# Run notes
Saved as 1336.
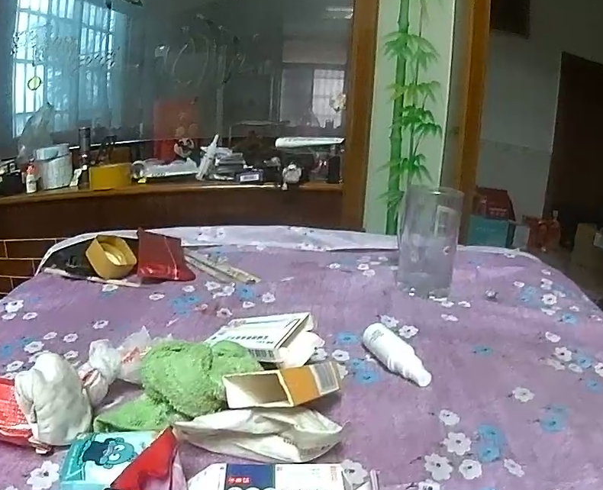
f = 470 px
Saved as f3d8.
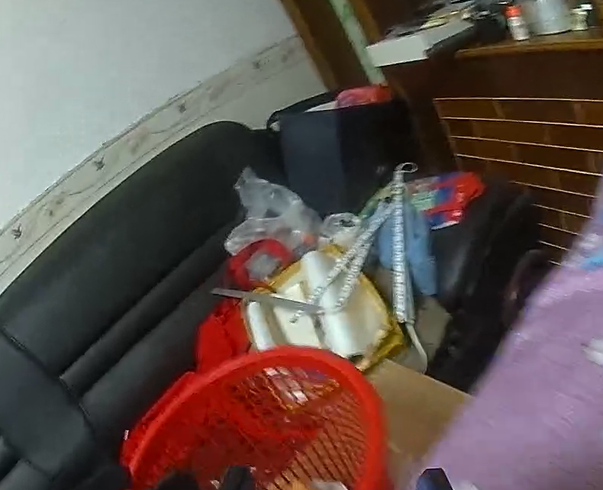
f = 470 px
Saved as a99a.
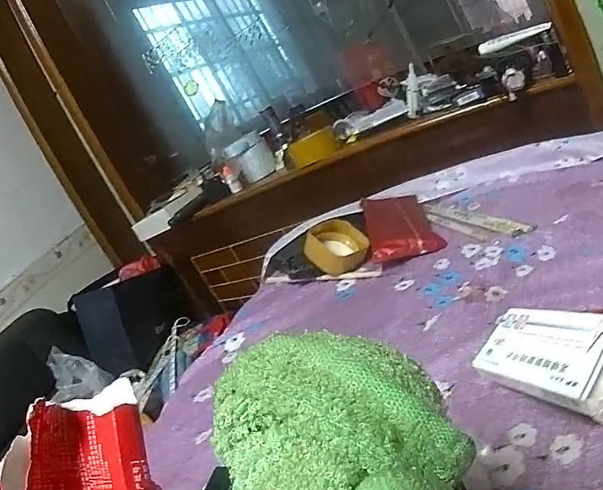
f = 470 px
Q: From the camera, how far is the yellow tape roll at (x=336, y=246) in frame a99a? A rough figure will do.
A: ~57 centimeters
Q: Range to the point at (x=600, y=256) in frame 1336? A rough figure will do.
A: ~304 centimeters
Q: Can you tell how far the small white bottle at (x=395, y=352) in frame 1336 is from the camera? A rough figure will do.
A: ~43 centimeters
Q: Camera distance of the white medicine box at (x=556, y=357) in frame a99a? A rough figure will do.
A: ~23 centimeters
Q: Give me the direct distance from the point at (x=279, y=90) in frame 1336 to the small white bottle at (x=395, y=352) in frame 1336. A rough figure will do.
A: ~89 centimeters
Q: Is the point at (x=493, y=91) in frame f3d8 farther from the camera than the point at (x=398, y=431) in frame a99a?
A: yes
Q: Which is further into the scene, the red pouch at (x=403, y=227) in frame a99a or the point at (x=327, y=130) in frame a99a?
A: the point at (x=327, y=130) in frame a99a
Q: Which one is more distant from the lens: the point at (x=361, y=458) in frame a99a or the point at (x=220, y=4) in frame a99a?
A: the point at (x=220, y=4) in frame a99a
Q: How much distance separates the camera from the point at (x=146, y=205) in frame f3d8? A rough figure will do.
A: ~114 centimeters
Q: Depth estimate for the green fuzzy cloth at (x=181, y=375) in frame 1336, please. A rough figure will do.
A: ~32 centimeters
